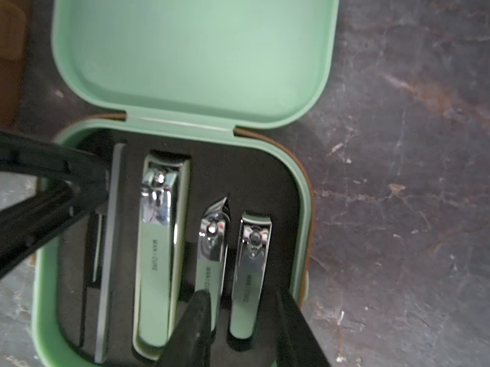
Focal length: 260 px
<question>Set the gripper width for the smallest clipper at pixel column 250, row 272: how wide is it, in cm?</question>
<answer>That'd be about 1.4 cm.</answer>
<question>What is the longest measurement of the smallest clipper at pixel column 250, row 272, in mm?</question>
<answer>close to 56 mm</answer>
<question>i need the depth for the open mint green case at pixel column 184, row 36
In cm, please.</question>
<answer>About 11.5 cm.</answer>
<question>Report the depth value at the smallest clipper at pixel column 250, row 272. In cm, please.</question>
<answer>Maybe 11.8 cm.</answer>
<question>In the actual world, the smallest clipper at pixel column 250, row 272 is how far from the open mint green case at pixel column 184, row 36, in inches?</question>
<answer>Close to 4.0 in.</answer>
